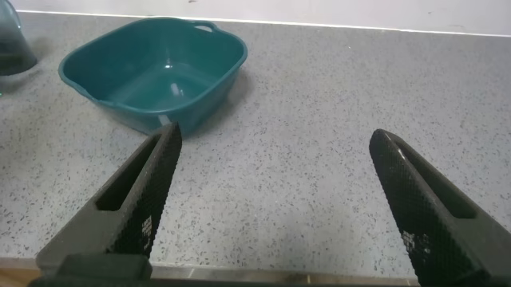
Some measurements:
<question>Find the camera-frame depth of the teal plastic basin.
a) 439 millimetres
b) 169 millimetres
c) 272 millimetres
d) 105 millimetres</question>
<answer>a</answer>
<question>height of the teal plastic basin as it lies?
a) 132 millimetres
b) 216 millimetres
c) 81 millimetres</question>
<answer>c</answer>
